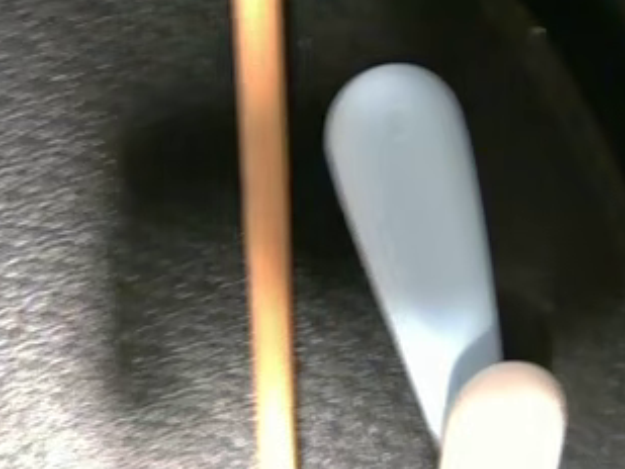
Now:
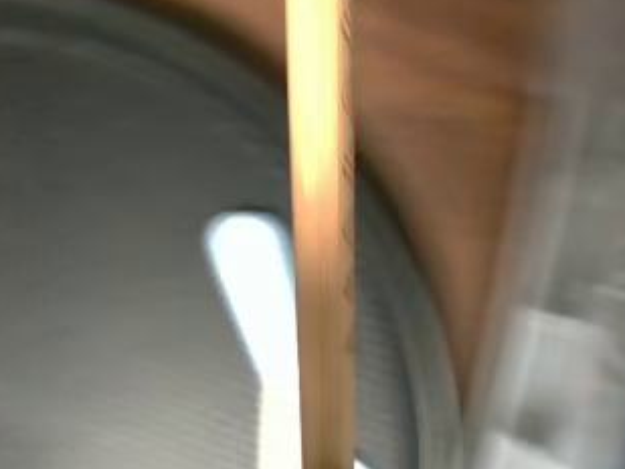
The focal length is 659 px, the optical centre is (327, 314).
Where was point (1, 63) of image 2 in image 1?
out of view
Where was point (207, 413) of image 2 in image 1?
out of view
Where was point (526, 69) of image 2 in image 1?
out of view
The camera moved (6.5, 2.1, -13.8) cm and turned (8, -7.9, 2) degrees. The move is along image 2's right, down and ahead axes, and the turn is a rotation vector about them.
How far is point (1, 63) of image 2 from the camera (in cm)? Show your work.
Same point in image 1: out of view, so can't triangulate
Estimated depth ≈ 24.4 cm
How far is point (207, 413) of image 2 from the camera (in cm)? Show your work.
Same point in image 1: out of view, so can't triangulate
Estimated depth ≈ 25.7 cm
